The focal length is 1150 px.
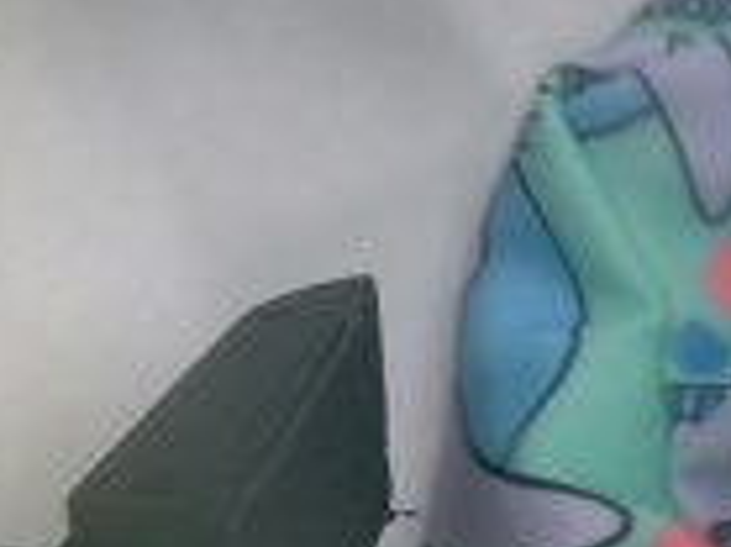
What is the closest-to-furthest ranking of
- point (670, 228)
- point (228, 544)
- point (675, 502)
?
point (228, 544)
point (675, 502)
point (670, 228)

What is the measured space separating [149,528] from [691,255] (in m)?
0.063

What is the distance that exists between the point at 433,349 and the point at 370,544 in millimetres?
41

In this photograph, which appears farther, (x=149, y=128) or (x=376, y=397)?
(x=149, y=128)

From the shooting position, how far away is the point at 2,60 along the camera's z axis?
16.8cm

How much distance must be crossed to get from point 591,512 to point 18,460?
72 mm

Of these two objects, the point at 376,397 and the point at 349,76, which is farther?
the point at 349,76

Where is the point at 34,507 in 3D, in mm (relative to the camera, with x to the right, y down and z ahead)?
(-32, 24, 128)

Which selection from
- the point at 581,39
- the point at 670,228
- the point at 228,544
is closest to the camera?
the point at 228,544

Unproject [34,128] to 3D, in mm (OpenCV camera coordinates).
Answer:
(-40, -18, 159)

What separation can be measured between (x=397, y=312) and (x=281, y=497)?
6.1 cm

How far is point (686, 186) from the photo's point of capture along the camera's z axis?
11.2 cm

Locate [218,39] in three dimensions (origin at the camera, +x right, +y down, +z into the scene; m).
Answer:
(-0.019, -0.032, 0.165)

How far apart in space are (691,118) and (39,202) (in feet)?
0.266

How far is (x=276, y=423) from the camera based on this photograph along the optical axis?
77 mm

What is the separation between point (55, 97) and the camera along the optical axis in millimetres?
162

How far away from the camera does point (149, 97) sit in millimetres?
160

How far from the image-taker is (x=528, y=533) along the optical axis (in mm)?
82

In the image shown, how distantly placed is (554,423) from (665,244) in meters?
0.037

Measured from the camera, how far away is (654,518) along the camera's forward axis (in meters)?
0.083

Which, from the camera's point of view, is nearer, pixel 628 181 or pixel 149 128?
pixel 628 181

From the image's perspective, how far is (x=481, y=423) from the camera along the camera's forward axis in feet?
0.270

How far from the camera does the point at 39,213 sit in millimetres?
151
